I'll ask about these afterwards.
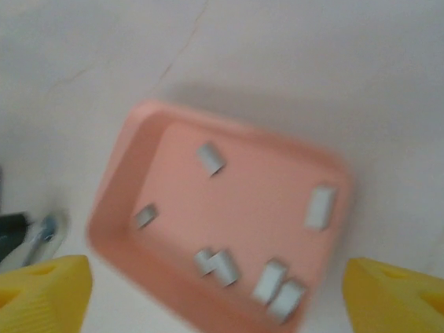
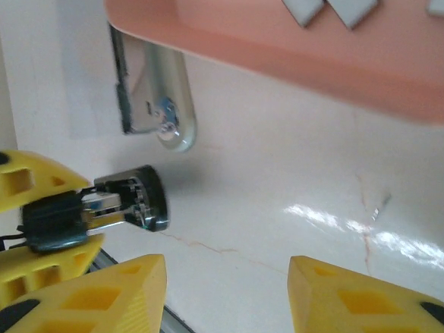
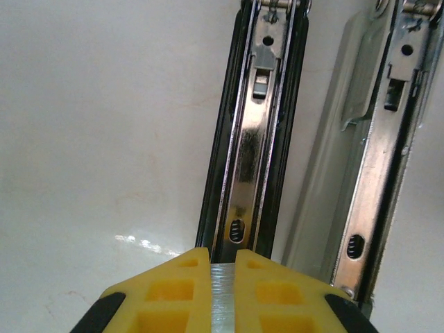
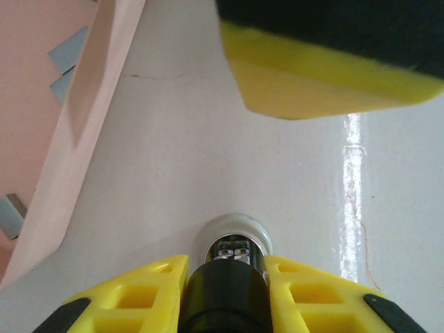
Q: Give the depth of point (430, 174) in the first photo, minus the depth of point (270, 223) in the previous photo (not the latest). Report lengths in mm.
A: 74 millimeters
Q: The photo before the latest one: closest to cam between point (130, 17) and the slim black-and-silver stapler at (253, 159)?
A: the slim black-and-silver stapler at (253, 159)
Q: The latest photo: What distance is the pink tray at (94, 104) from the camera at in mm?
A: 119 millimeters
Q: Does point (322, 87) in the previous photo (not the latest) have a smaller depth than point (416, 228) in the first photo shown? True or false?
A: true
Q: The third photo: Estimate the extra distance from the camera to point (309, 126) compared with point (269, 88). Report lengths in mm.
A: 25 millimeters
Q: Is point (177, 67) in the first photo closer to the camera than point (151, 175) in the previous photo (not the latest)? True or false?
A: false
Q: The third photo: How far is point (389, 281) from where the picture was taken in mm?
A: 124 millimeters
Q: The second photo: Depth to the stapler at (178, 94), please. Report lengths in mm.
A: 182 millimeters
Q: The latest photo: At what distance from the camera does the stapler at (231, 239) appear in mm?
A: 125 millimeters
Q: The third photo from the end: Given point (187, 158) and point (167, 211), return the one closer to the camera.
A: point (167, 211)
